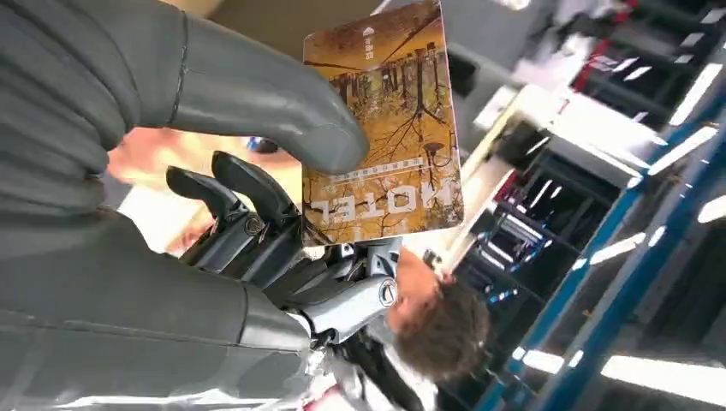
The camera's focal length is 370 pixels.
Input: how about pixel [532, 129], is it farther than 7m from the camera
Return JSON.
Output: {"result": false}
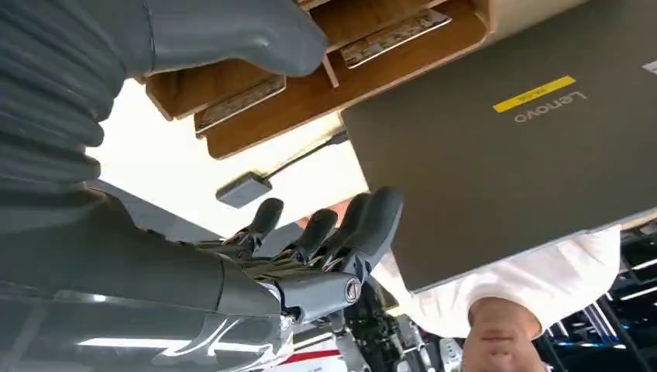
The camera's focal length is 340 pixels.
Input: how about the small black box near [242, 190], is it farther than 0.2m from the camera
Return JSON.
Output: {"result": true}
